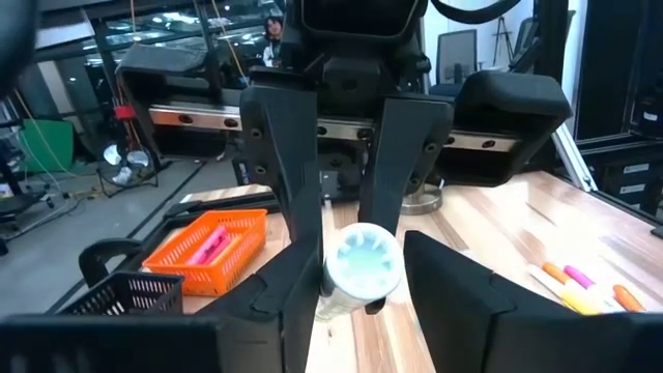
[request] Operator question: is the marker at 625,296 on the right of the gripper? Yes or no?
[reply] Yes.
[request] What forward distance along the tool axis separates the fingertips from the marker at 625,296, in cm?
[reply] About 17 centimetres.
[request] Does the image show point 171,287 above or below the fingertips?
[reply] Below.
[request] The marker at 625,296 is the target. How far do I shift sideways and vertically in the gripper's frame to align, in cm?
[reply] Right by 27 centimetres, down by 15 centimetres.
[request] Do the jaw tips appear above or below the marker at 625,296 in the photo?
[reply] Above.
